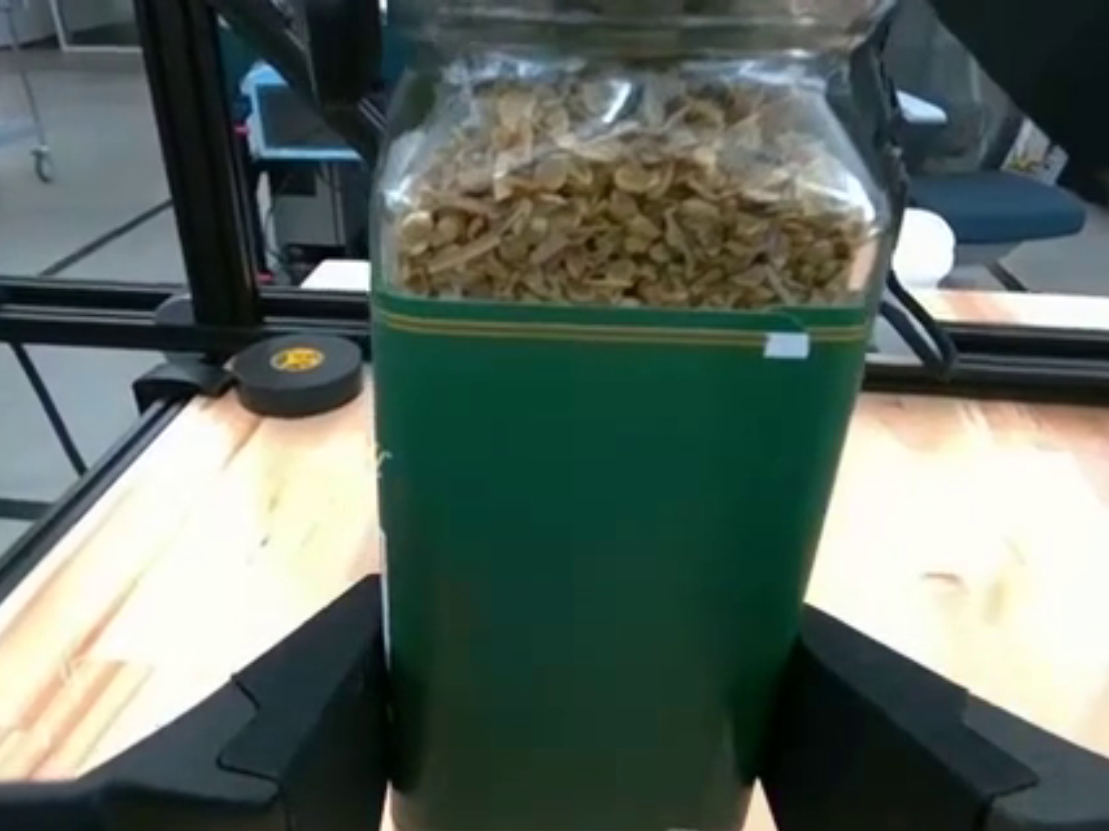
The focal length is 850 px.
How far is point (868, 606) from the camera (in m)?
0.351
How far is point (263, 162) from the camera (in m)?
2.463
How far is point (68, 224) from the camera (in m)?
3.369
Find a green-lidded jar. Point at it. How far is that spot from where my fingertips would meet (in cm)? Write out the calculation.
Where the fingertips would meet: pixel (574, 617), depth: about 10.9 cm
Green-lidded jar: pixel (632, 216), depth: about 6.5 cm
Forward = object depth - fingertip depth = 6.5 - 10.9 = -4.4 cm
Right of the fingertips: about 0.0 cm
Down from the fingertips: about -3.8 cm
Straight-line distance = sqrt(forward^2 + right^2 + down^2) = sqrt((-4.4)^2 + 0.0^2 + (-3.8)^2) = 5.8 cm
